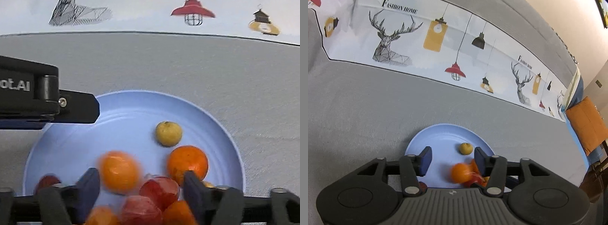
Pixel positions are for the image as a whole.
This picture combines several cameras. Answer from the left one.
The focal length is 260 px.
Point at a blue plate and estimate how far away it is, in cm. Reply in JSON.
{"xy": [227, 145], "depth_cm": 23.8}
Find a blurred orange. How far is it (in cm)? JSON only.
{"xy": [119, 172], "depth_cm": 21.5}
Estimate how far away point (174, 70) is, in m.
0.35
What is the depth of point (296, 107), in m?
0.30
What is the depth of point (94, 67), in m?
0.36
